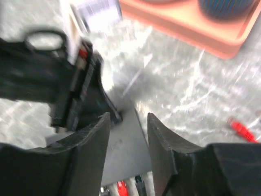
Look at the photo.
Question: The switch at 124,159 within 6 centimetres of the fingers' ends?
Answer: No.

